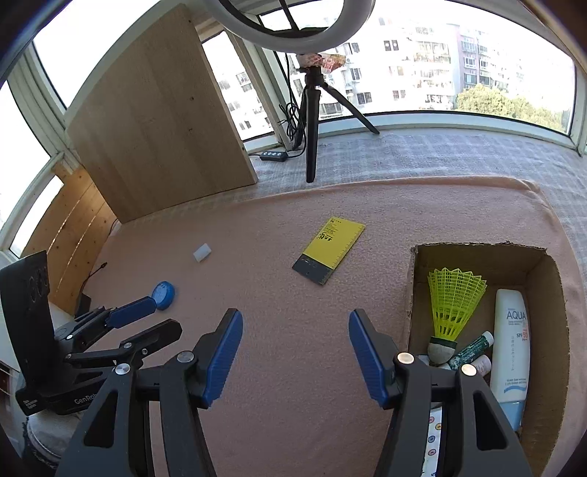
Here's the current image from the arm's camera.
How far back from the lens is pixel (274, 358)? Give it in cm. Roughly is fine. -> 23
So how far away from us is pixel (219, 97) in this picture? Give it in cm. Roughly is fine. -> 30
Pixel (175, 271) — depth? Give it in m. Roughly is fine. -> 0.36
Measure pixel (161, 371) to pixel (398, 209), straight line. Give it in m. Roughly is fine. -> 0.30
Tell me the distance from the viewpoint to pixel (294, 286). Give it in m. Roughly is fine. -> 0.27
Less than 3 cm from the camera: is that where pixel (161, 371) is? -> No.
